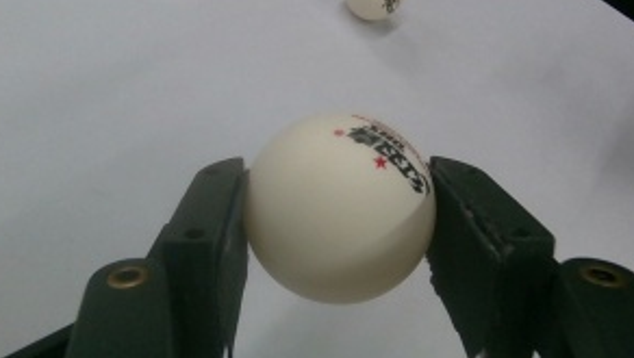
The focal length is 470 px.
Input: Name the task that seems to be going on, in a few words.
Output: picking up ping-pong balls
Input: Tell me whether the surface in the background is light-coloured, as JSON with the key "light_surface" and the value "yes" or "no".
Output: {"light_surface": "yes"}
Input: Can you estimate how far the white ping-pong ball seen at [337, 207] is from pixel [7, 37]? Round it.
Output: 23 cm
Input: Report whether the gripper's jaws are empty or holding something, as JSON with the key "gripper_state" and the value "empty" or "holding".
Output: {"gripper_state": "holding"}
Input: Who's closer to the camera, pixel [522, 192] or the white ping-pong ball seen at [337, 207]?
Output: The white ping-pong ball seen at [337, 207]
